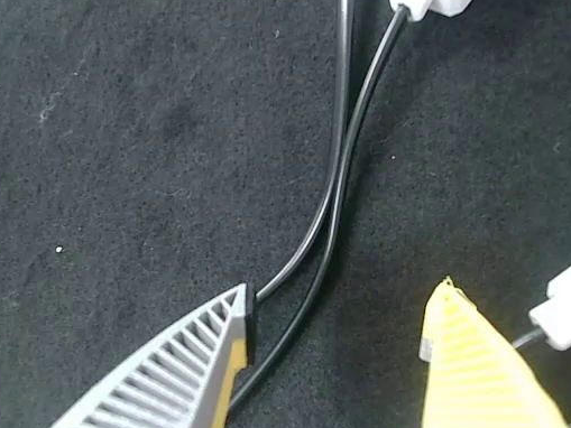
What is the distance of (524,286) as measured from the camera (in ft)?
0.429

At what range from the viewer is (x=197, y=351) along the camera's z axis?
10.5cm

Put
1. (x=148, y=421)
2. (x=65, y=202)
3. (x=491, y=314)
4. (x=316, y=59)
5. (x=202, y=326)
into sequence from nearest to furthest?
1. (x=148, y=421)
2. (x=202, y=326)
3. (x=491, y=314)
4. (x=316, y=59)
5. (x=65, y=202)

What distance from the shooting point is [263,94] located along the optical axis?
0.523 feet

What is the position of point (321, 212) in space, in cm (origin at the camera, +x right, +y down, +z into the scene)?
(1.0, 0.0, 14.7)

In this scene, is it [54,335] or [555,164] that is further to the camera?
[54,335]

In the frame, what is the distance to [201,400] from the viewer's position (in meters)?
0.091

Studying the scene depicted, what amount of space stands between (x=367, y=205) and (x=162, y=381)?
0.076m

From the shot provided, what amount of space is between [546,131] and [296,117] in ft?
0.223

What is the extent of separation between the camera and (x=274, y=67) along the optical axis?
6.29 inches

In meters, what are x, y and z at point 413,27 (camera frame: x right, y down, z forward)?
(0.037, -0.054, 0.149)

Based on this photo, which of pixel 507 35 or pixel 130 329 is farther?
pixel 130 329

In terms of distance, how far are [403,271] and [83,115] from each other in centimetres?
12.1

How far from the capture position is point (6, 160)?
188 mm

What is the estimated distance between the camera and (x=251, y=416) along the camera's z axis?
0.482 ft

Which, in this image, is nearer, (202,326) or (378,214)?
(202,326)

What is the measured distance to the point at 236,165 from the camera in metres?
0.159

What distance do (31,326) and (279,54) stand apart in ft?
0.407

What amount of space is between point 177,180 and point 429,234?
0.080m

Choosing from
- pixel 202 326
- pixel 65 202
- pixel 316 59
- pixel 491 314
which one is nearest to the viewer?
pixel 202 326

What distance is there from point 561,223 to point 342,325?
0.062 metres

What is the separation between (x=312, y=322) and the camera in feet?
0.478

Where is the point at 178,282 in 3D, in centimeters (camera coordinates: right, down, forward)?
(-3.3, 2.2, 15.9)
